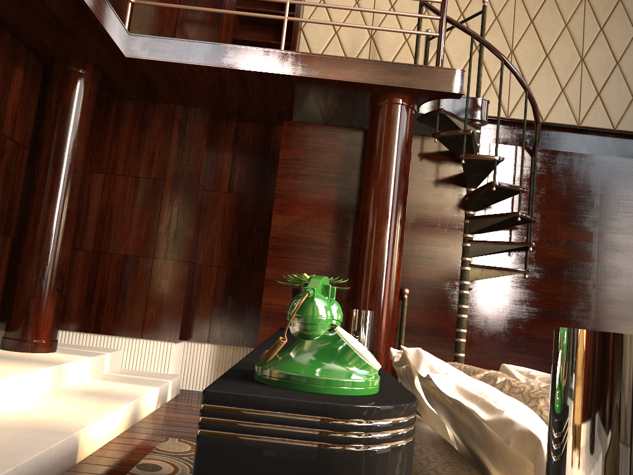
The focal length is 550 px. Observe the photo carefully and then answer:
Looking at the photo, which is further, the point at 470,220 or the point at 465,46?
the point at 465,46

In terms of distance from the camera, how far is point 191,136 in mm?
4296

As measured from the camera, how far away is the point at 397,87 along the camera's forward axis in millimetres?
3540

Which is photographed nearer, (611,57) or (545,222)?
(545,222)

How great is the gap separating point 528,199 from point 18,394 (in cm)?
340

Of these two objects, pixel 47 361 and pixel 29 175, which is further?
pixel 29 175

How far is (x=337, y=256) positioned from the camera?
3.88 meters

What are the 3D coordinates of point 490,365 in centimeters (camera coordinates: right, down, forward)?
(121, 88, 380)

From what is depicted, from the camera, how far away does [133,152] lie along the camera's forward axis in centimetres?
427

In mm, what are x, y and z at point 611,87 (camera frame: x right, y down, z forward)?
(2497, -1271, 4647)

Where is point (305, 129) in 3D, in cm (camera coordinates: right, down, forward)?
(-8, -78, 399)

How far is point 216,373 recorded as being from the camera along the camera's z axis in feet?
14.2

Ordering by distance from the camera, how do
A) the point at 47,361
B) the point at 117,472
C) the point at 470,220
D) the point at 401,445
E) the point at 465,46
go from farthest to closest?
the point at 465,46, the point at 470,220, the point at 47,361, the point at 117,472, the point at 401,445

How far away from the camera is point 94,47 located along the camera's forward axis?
3439mm

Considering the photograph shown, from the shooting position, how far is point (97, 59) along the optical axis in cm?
361

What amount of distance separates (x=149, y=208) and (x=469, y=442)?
3654 mm

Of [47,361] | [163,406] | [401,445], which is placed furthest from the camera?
[163,406]

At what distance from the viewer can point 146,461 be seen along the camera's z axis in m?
2.39

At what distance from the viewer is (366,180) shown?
364 cm

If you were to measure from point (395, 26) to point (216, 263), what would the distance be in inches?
98.8

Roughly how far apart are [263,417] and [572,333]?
0.29m

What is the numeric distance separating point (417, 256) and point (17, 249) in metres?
2.74

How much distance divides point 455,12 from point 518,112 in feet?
3.38
